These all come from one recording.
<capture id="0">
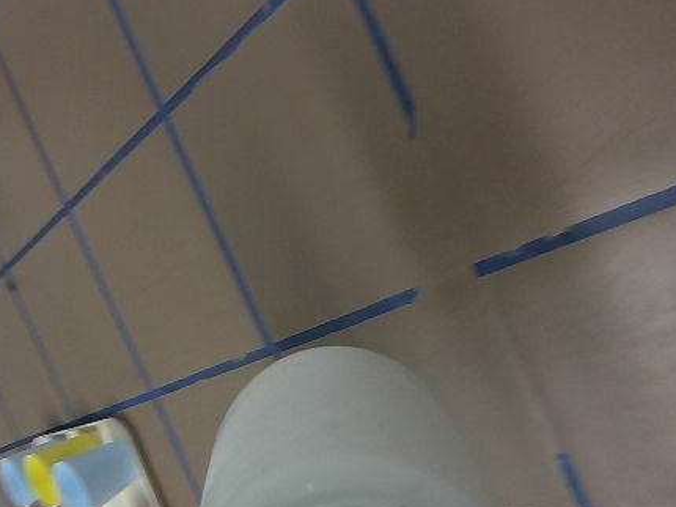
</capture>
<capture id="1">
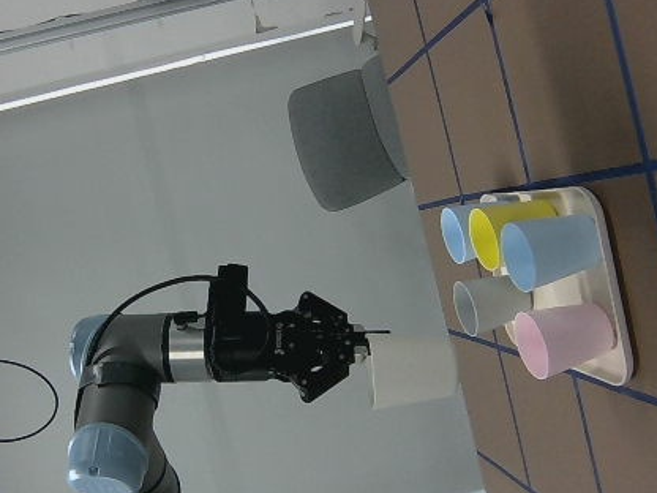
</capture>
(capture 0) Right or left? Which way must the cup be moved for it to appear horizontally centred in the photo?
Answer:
Right
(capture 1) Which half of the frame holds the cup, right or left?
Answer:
Right
